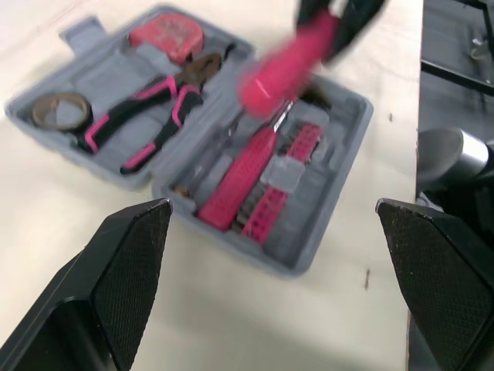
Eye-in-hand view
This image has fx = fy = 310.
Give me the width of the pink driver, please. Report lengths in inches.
It's about 0.8 inches across.
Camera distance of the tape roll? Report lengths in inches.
Estimated at 9.2 inches.
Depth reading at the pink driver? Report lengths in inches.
It's roughly 8.7 inches from the lens.
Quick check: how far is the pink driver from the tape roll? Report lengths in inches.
I'd say 6.1 inches.
